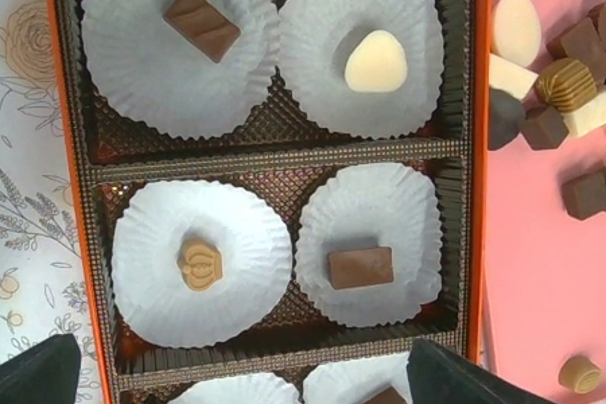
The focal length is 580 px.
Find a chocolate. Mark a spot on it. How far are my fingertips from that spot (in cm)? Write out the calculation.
Where the fingertips would meet: pixel (246, 350), depth ≈ 14.9 cm
Chocolate: pixel (194, 18), depth ≈ 28.3 cm
Ahead = object depth − fingertip depth = 28.3 − 14.9 = 13.4 cm
Right of the fingertips ≈ -2.7 cm
Down from the fingertips ≈ -14.6 cm
Straight-line distance = √(ahead² + right² + down²) = √(13.4² + (-2.7)² + (-14.6)²) = 20.0 cm
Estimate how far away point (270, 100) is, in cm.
30.3
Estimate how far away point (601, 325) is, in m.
0.391
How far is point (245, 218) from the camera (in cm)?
31.4
